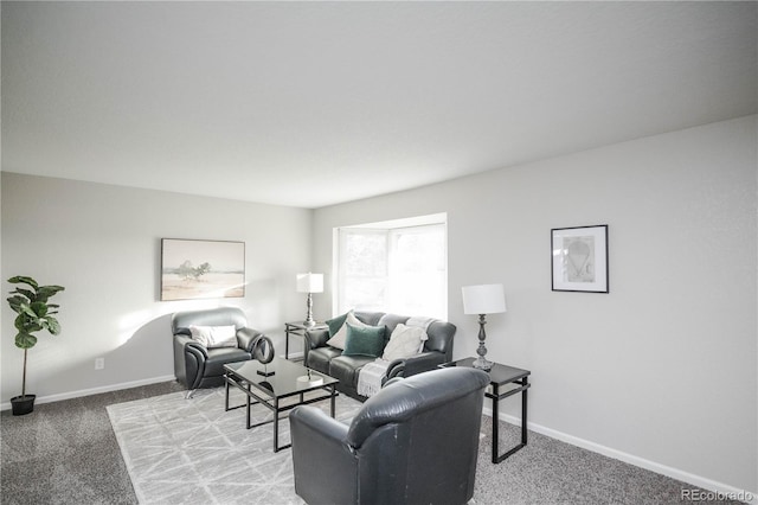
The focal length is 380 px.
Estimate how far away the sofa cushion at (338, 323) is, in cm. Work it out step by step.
Endpoints: (348, 312), (328, 333)
Physical size ≈ 38.2 cm
Size in pixels = √((348 - 328)² + (333 - 312)²) = 29 px
Distance from the camera = focal length × physical size / size in pixels = 380 × 38.2 / 29 = 500.6 cm
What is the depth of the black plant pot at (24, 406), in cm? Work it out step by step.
Endpoints: (10, 401), (35, 401)
Physical size ≈ 25.3 cm
Size in pixels = 35 - 10 = 25 px
Distance from the camera = focal length × physical size / size in pixels = 380 × 25.3 / 25 = 384.6 cm
